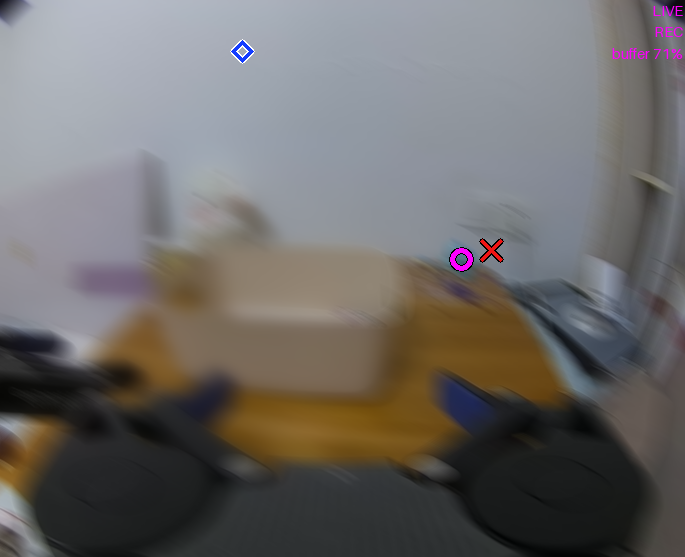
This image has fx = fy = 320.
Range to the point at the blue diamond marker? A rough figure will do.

542 mm

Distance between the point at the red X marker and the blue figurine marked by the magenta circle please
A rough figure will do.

131 mm

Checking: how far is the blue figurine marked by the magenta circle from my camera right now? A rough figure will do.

655 mm

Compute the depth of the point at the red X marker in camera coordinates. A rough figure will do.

718 mm

